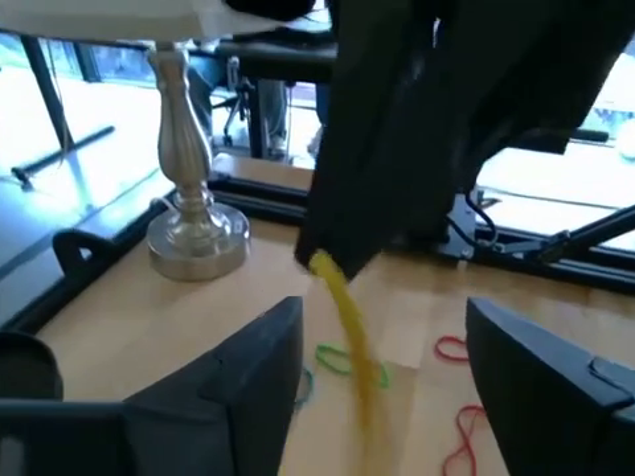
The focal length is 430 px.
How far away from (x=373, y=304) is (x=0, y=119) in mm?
3724

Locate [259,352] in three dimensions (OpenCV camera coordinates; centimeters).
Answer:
(-1.0, 2.0, 7.4)

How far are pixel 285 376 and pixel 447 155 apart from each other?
5.4 cm

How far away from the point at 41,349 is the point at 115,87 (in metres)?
3.981

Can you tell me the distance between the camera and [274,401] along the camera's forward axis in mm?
78

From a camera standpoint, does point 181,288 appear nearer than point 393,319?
No

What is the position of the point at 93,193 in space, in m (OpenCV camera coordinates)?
(-1.219, -0.241, 2.366)

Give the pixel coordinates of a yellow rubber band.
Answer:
[353, 336]

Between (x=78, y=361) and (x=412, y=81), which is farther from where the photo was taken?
(x=78, y=361)

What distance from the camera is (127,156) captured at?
276.2 centimetres

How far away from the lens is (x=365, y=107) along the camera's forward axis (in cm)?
8.6

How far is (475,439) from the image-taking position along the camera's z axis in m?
0.356

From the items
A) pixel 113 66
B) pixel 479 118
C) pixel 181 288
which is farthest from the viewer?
pixel 113 66

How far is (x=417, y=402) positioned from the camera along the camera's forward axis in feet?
1.264

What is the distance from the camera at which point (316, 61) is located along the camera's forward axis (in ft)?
2.760

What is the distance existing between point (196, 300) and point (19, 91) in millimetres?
4023

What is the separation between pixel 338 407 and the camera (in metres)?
0.381

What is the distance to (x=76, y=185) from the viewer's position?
244.6 cm
